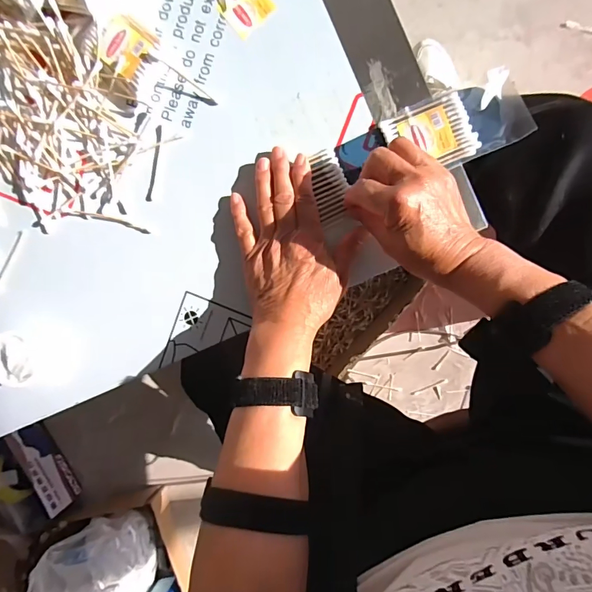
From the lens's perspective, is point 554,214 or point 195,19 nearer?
point 554,214

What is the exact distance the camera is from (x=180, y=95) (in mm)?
384

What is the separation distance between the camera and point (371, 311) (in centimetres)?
80.0

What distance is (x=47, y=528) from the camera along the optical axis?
83.2 centimetres

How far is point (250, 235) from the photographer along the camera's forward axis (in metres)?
0.372

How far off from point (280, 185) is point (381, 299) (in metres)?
0.487

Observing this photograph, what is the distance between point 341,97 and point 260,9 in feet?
0.362

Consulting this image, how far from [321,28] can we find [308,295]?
0.815 ft

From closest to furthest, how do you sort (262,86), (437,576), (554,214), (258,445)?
(437,576) → (258,445) → (554,214) → (262,86)

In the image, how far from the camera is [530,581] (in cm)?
16.2

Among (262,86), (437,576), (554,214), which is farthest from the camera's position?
(262,86)

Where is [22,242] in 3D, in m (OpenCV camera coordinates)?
(-0.272, -0.054, 0.412)

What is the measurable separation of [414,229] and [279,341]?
5.47 inches

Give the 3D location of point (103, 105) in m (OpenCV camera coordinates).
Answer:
(-0.182, -0.181, 0.386)

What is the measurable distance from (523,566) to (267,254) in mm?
274

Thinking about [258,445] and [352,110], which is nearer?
[258,445]

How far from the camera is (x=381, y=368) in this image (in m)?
0.837

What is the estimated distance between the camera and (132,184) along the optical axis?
391mm

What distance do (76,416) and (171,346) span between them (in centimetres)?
68.0

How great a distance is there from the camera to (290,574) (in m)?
0.270

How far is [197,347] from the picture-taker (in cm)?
40.4

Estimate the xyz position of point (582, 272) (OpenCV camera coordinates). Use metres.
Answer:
(0.242, -0.020, 0.327)

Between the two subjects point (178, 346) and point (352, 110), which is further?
point (178, 346)
